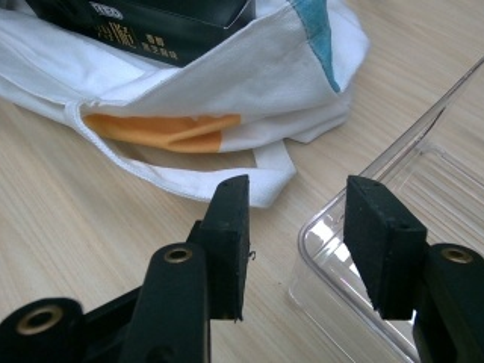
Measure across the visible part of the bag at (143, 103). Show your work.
True size ≈ 21.6 cm
Edges: (15, 103), (348, 103)
Size in pixels = 348 - 15 = 333 px
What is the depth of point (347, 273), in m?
0.187
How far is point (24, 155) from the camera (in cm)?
22.1
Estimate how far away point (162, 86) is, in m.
0.163
